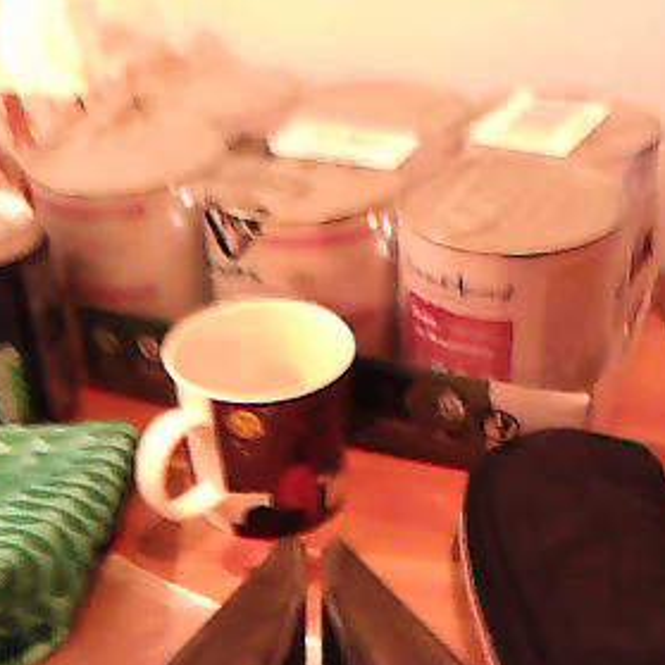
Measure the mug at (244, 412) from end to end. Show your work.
True size ≈ 10.6 cm
Edges: (234, 530), (255, 298)
Apparent size = √((255 − 234)² + (530 − 298)²) = 233 px
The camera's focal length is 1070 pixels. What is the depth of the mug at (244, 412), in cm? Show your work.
Distance = focal length × true size / apparent size = 1070 × 10.6 / 233 = 48.7 cm
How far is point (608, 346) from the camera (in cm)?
48.8
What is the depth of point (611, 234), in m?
0.460
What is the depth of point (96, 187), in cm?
52.9
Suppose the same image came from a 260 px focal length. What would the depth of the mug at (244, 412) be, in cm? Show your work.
Distance = focal length × true size / apparent size = 260 × 10.6 / 233 = 11.8 cm
